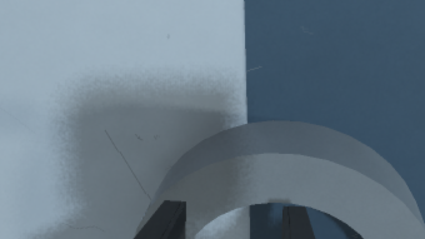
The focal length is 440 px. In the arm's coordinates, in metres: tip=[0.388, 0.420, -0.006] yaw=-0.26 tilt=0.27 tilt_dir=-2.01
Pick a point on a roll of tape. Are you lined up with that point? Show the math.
Roll of tape: at (290, 175)
Spot straight below the gripper: (242, 185)
Offset right in the image ≈ 0.016 m
Offset up in the image ≈ 0.005 m
Image right, in the arm's axes = (cos(yaw), sin(yaw)) = (cos(-0.26), sin(-0.26)) = (0.966, -0.257)
Image up, in the arm's axes = (-sin(yaw), cos(yaw)) = (0.257, 0.966)
Move = offset right × image right + offset up × image up = 0.016 × (0.966, -0.257) + 0.005 × (0.257, 0.966) = (0.017, 0.001) m
Goal = tip + move = (0.388, 0.420) + (0.017, 0.001) = (0.405, 0.421) m
Distance to move = √(0.017² + 0.001²) = 0.017 m
Lined up (within 0.02 m)? 0.017 < 0.02, so yes
